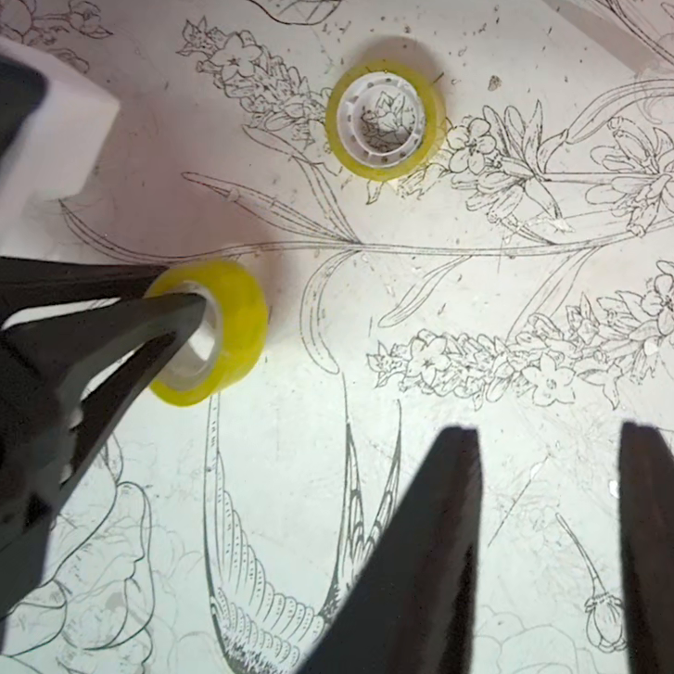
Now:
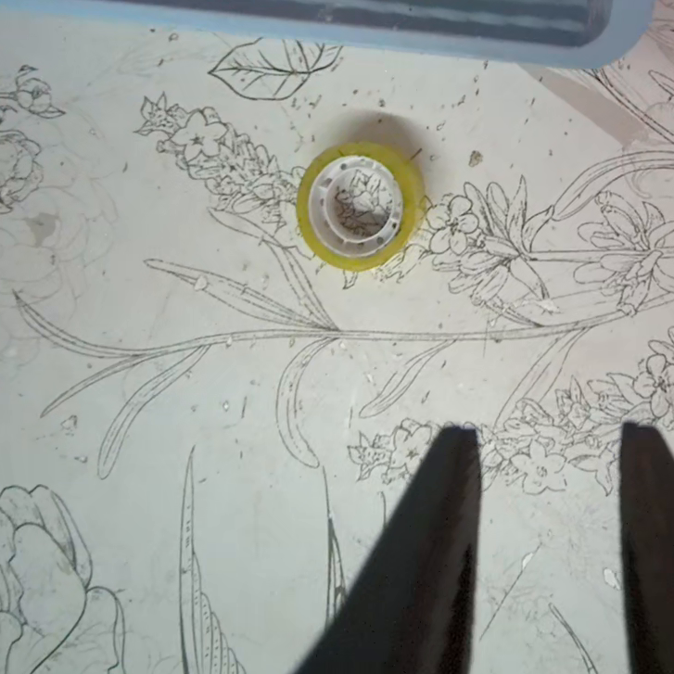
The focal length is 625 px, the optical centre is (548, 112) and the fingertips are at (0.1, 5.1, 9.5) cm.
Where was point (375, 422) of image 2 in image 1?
[393, 332]
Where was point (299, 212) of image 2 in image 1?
[328, 127]
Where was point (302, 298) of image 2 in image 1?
[327, 212]
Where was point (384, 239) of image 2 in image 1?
[406, 153]
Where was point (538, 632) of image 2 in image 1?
[545, 541]
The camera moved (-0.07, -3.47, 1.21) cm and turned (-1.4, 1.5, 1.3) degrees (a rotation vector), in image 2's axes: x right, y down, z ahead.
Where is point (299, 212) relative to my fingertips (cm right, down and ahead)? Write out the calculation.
Same point in image 1: (328, 127)
Lens distortion: small
Corrected for the turn = (328, 127) rotated by (1.4, -1.5, -1.3) degrees = (310, 117)
Shift in y = 117 - 212 = -95 px
Pixels from centre = 117 - 112 = 5 px
Depth = (focal length * move down - pixels from centre * move ahead) / shift = (625 * (-3.47) - 5 * 1.21) / (-95) = (-2168.75 - 6.05) / (-95) = -2174.8 / (-95) = 22.9 cm
Right of the camera: about -9.1 cm
Down from the camera: about 3.4 cm
From the fingertips = (right, down, depth) - fingertips = (-9.1, 3.4, 22.9) - (0.1, 5.1, 9.5) = (-9.2, -1.7, 13.4) cm
Between the fingers? no
